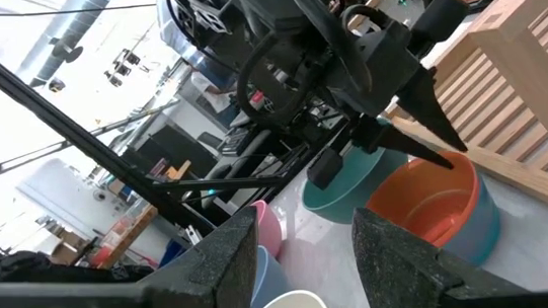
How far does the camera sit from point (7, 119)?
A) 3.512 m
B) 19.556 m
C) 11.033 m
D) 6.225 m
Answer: A
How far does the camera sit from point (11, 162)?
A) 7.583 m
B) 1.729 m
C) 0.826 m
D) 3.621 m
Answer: D
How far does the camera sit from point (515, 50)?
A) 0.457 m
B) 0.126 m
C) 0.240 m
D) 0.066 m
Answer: B
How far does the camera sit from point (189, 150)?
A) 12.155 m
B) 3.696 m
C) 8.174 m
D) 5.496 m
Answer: B
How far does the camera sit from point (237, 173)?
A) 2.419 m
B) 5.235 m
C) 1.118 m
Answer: C
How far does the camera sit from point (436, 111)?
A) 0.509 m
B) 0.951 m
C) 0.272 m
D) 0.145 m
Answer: C
